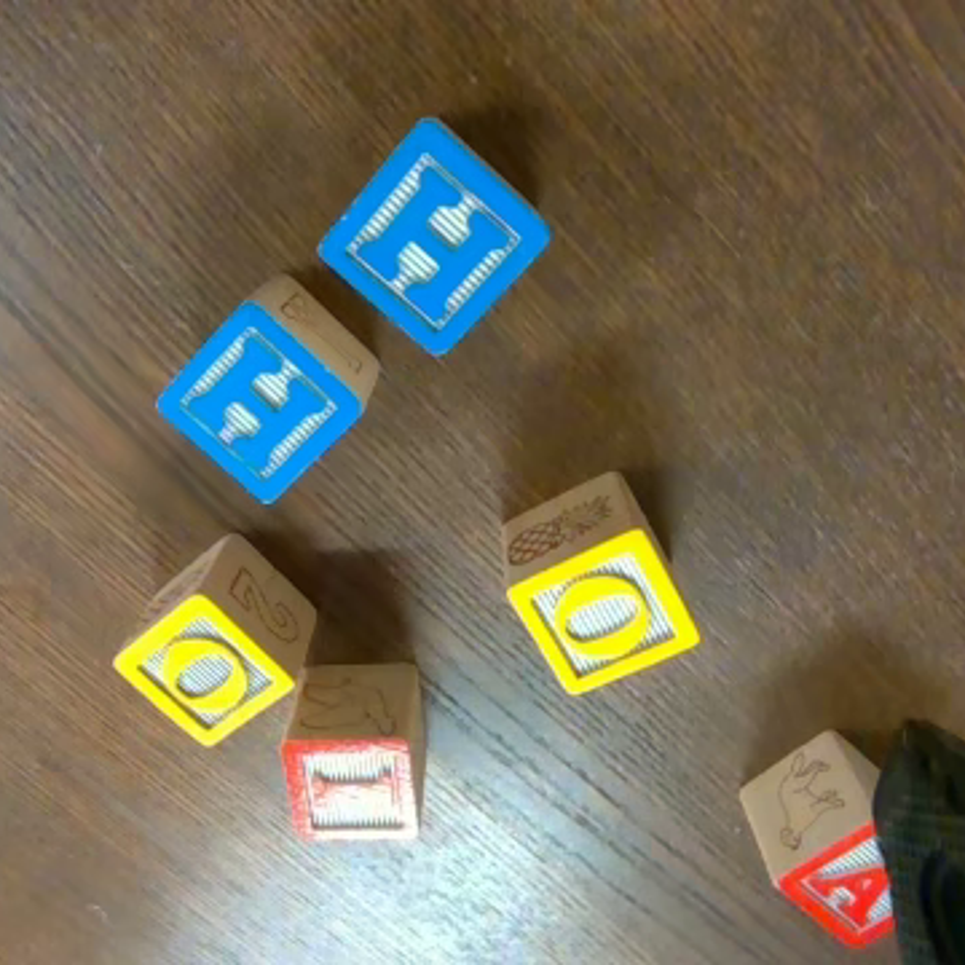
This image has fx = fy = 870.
- In the wrist camera image, does the yellow-framed block at (x=588, y=591) need to be moved right or left to be at the blue block at (x=253, y=400)?
= left
- In this photo, which way must the blue block at (x=253, y=400) travel vertically to reach the yellow-framed block at (x=588, y=591): up or down?
= down
